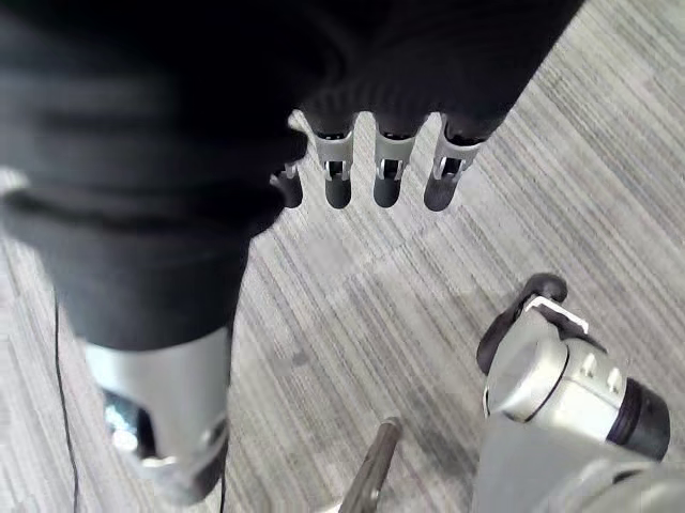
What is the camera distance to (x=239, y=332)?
648 millimetres

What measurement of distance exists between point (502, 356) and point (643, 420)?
0.426 feet

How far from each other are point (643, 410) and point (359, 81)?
30.3cm

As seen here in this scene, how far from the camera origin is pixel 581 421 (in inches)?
9.00

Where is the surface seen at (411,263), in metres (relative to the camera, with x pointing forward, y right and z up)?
(0.575, 0.139, 0.010)

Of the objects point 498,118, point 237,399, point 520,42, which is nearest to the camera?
point 520,42

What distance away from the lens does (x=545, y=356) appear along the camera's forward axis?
253 mm

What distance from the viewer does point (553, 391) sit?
0.786ft

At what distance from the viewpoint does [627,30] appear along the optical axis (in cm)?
50.3

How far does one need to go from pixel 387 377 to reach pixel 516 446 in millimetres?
361

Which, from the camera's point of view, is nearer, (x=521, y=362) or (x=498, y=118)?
(x=498, y=118)

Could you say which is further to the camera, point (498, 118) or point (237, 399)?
point (237, 399)

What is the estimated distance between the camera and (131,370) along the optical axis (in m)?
0.06

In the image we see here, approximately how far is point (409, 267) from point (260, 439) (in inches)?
17.08

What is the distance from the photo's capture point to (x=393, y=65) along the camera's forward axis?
6.8cm

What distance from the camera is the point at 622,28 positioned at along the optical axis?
0.51 metres

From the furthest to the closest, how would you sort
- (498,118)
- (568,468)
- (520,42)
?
(568,468), (498,118), (520,42)

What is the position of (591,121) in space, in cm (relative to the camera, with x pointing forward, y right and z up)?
(51.4, 41.2, 23.7)

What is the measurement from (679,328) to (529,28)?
2.171 feet

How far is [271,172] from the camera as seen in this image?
0.06 metres

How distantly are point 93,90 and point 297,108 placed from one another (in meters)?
0.03

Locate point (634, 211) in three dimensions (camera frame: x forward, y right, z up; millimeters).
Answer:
(504, 472, 91)

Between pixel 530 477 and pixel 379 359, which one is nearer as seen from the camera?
pixel 530 477
